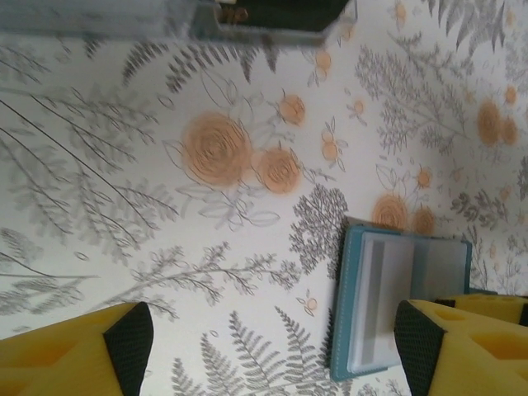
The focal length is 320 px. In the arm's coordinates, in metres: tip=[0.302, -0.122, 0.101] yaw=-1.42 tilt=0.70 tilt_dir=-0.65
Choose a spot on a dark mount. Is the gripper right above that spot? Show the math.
Dark mount: pixel (272, 12)
Where the gripper would land: (185, 267)
Error right in the picture ≈ 0.041 m
Error up in the picture ≈ 0.133 m
Picture right, in the arm's axes = (cos(yaw), sin(yaw)) = (cos(-1.42), sin(-1.42)) = (0.150, -0.989)
Picture up, in the arm's axes = (-sin(yaw), cos(yaw)) = (0.989, 0.150)
Move = error right × picture right + error up × picture up = 0.041 × (0.150, -0.989) + 0.133 × (0.989, 0.150) = (0.138, -0.021) m
Goal = tip + move = (0.302, -0.122) + (0.138, -0.021) = (0.440, -0.143) m
Distance to move = √(0.138² + (-0.021)²) = 0.140 m
Lined up (within 0.02 m)? 0.140 ≥ 0.02, so no
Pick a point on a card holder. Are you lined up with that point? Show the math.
Card holder: pixel (342, 313)
Where the gripper would land: (185, 267)
Error right in the picture ≈ 0.102 m
Error up in the picture ≈ -0.041 m
Picture right, in the arm's axes = (cos(yaw), sin(yaw)) = (cos(-1.42), sin(-1.42)) = (0.150, -0.989)
Picture up, in the arm's axes = (-sin(yaw), cos(yaw)) = (0.989, 0.150)
Move = error right × picture right + error up × picture up = 0.102 × (0.150, -0.989) + (-0.041) × (0.989, 0.150) = (-0.025, -0.107) m
Goal = tip + move = (0.302, -0.122) + (-0.025, -0.107) = (0.277, -0.229) m
Distance to move = √((-0.025)² + (-0.107)²) = 0.110 m
Lined up (within 0.02 m)? 0.110 ≥ 0.02, so no
